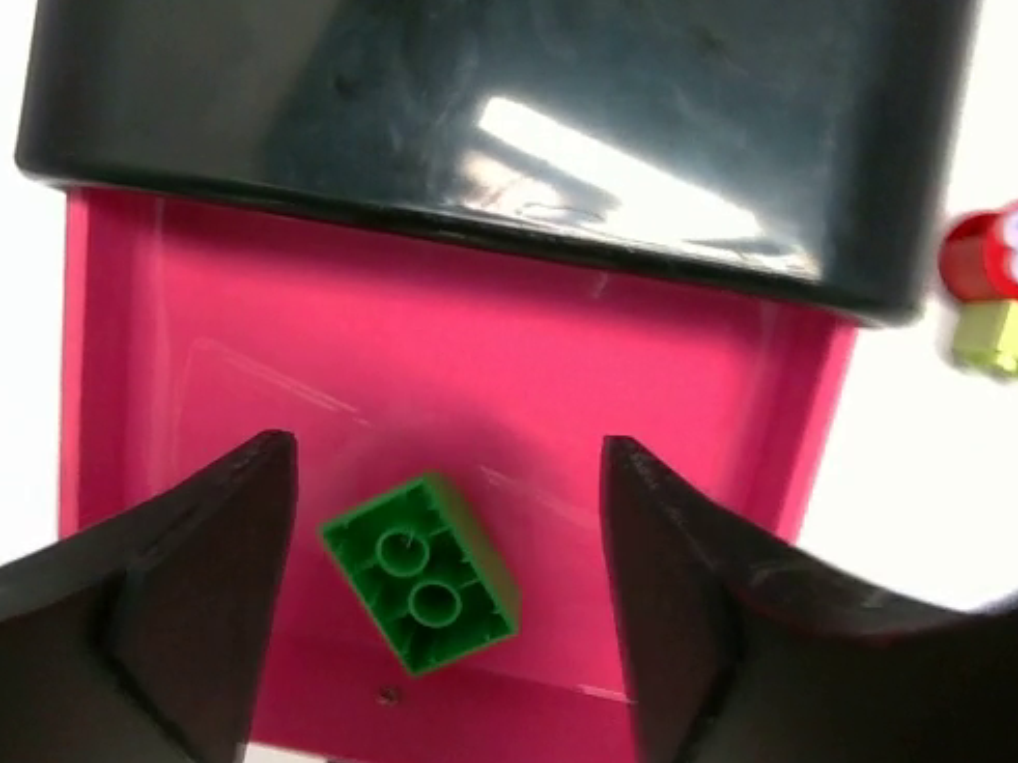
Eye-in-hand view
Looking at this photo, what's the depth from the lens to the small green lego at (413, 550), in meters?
0.216 meters
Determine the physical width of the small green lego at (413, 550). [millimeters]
36 millimeters
